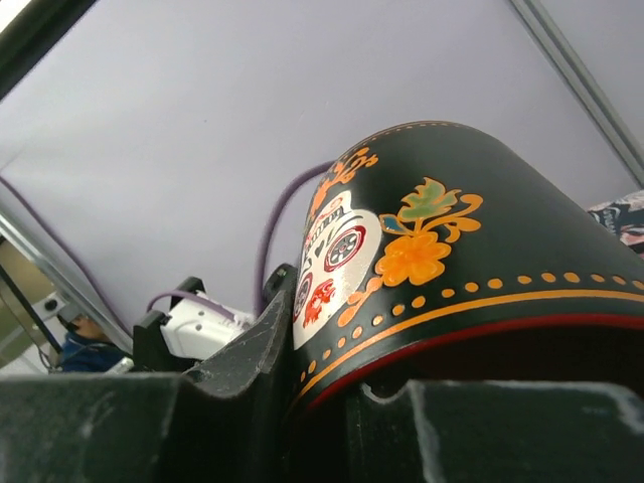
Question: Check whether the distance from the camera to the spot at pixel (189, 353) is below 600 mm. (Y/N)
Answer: Y

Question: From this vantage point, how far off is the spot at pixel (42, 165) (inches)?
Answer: 31 in.

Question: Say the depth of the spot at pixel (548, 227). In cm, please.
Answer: Depth: 8 cm.

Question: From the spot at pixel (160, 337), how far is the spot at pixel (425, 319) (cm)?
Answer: Looks like 43 cm.

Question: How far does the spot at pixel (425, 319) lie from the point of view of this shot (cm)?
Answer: I'd estimate 7 cm.

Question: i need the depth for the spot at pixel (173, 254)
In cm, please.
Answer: Depth: 82 cm.

